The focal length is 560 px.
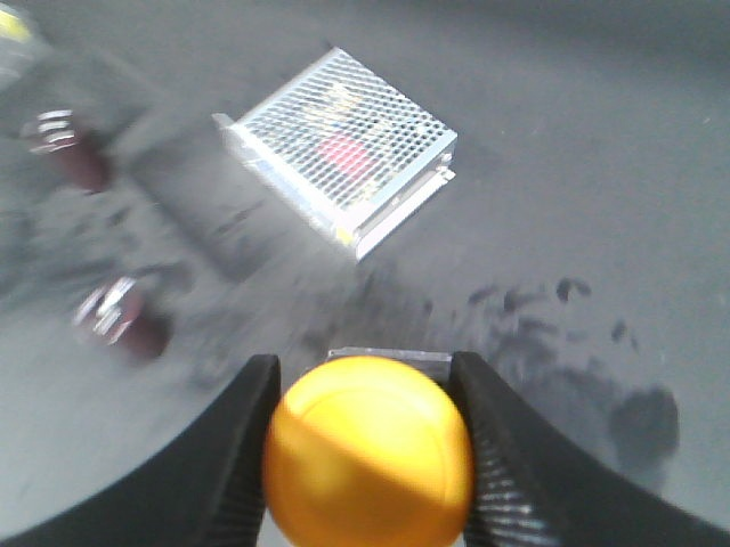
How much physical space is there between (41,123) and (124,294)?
0.136 m

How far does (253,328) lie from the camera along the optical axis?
1.122ft

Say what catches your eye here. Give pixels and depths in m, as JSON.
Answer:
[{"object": "yellow-capped switch", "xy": [368, 457], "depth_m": 0.097}]

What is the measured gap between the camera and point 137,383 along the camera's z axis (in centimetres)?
32.6

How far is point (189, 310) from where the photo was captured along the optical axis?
0.348 meters

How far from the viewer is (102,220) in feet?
1.237

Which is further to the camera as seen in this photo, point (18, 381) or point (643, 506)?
point (18, 381)

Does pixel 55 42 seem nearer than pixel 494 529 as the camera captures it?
No

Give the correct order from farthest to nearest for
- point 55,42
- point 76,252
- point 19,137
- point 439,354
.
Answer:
point 55,42, point 19,137, point 76,252, point 439,354

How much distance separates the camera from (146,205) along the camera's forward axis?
0.383m

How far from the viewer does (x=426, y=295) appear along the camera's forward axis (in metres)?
0.355

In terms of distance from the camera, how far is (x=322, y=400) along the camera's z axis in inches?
3.96

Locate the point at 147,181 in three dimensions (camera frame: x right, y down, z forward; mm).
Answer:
(-150, -51, 392)

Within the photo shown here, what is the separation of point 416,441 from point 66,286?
0.322m

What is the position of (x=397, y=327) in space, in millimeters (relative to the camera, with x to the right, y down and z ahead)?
(20, 44, 344)

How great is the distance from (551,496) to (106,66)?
1.538 feet

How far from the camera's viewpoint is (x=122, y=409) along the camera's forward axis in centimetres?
31.9

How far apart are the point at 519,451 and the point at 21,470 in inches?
12.40
